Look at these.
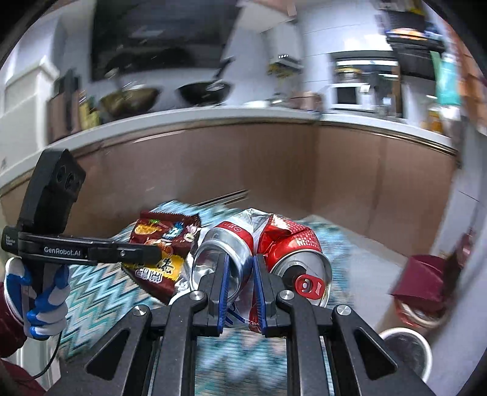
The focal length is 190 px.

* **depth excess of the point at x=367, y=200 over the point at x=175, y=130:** 33 cm
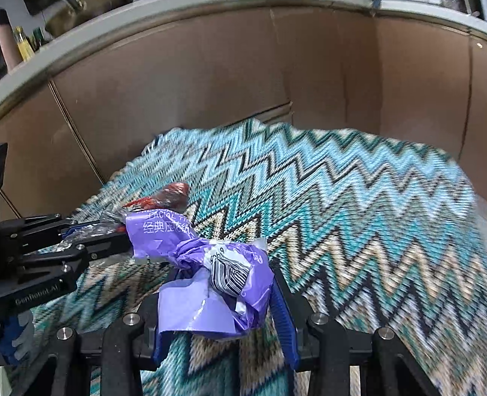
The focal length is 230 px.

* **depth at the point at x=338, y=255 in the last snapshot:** 19 cm
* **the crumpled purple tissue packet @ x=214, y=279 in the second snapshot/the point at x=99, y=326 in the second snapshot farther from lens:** the point at x=99, y=326 in the second snapshot
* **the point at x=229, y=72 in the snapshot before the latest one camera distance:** 114 cm
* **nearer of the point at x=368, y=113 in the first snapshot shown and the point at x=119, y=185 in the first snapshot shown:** the point at x=119, y=185 in the first snapshot shown
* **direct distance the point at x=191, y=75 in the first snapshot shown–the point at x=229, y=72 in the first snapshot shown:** 31 cm
